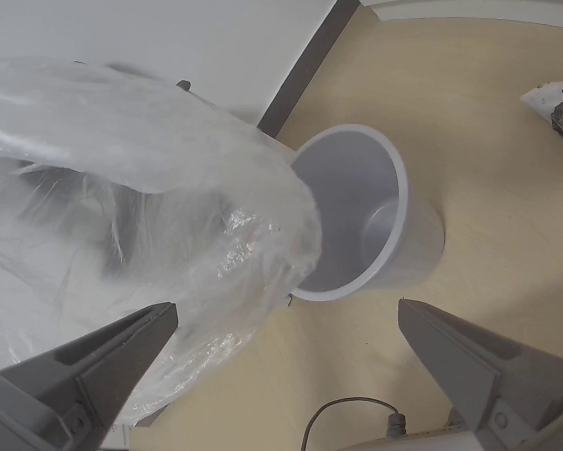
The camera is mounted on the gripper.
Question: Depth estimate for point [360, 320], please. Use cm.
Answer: 46.9 cm

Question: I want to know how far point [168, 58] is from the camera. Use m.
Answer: 0.616 m

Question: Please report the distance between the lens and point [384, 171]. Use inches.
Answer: 14.3 in

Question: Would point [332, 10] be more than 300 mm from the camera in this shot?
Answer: Yes

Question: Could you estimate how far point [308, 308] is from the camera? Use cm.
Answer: 58.4 cm

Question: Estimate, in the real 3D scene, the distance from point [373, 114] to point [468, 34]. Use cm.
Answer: 32.4 cm

